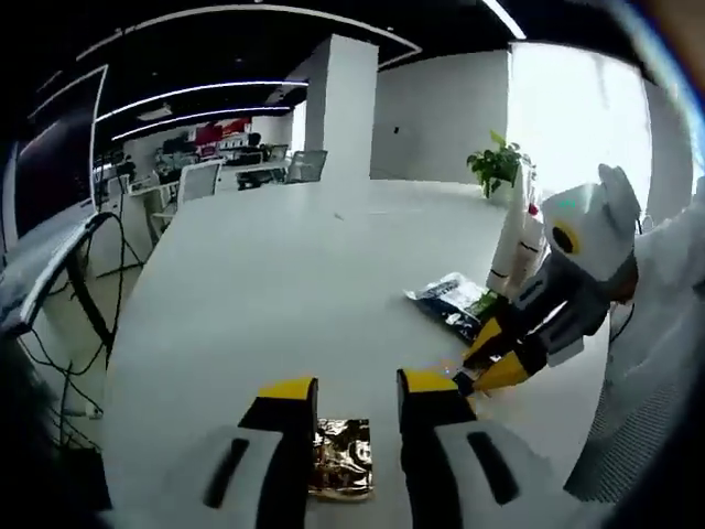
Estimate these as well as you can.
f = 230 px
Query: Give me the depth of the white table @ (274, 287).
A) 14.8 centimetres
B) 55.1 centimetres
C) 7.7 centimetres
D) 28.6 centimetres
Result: D)
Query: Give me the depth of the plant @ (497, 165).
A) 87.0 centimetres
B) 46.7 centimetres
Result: A)
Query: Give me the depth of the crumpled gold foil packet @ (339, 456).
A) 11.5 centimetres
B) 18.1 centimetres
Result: A)
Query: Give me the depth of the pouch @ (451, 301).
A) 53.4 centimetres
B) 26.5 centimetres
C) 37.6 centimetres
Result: B)
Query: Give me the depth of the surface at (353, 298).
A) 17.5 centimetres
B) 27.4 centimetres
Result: B)
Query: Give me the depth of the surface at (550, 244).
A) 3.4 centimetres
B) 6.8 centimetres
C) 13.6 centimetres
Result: C)
